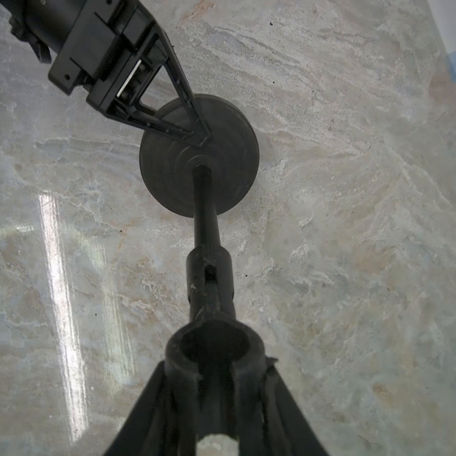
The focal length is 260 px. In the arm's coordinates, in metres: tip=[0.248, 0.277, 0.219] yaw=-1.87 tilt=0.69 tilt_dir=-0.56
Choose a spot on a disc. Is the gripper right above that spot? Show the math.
Disc: pixel (170, 159)
Spot straight below the gripper: (221, 373)
Error right in the image ≈ -0.022 m
Error up in the image ≈ 0.129 m
Image right, in the arm's axes = (cos(yaw), sin(yaw)) = (cos(-1.87), sin(-1.87)) = (-0.295, -0.956)
Image up, in the arm's axes = (-sin(yaw), cos(yaw)) = (0.956, -0.295)
Move = error right · image right + error up · image up = -0.022 · (-0.295, -0.956) + 0.129 · (0.956, -0.295) = (0.130, -0.017) m
New position = tip + move = (0.248, 0.277) + (0.130, -0.017) = (0.378, 0.260) m
Length of the move = √(0.130² + (-0.017)²) = 0.131 m
Lined up (within 0.02 m)? 0.131 ≥ 0.02, so no
